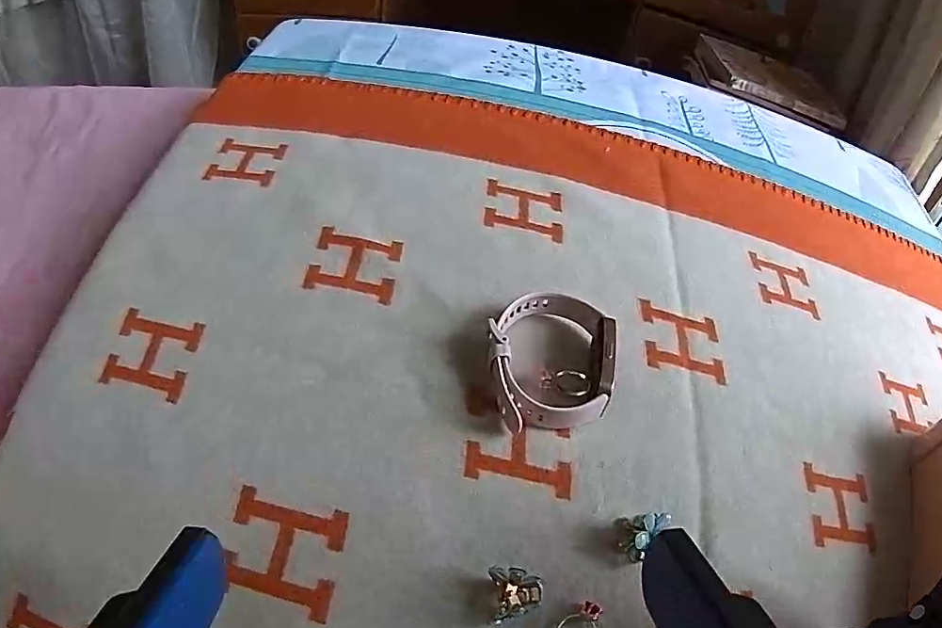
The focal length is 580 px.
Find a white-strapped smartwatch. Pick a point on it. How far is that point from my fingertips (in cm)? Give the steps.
Where the fingertips would meet: pixel (425, 532), depth ~ 13.1 cm
White-strapped smartwatch: pixel (589, 390), depth ~ 25.3 cm
Forward = object depth - fingertip depth = 25.3 - 13.1 = 12.2 cm
Right of the fingertips ~ 7.3 cm
Down from the fingertips ~ -3.1 cm
Distance = sqrt(forward**2 + right**2 + down**2) = sqrt(12.2**2 + 7.3**2 + (-3.1)**2) = 14.6 cm
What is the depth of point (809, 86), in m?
0.764
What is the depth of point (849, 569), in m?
0.215
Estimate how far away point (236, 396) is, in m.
0.245
